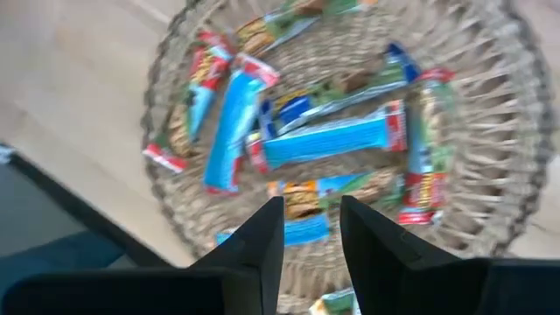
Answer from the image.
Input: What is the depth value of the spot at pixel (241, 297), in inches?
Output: 1.7in
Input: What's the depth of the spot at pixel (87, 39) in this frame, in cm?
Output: 31.1cm
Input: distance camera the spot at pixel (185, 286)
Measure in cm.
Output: 3.5cm
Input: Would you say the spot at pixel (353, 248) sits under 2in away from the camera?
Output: No
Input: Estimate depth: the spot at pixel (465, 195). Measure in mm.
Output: 252mm
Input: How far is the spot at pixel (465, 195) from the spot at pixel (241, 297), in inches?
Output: 10.6in
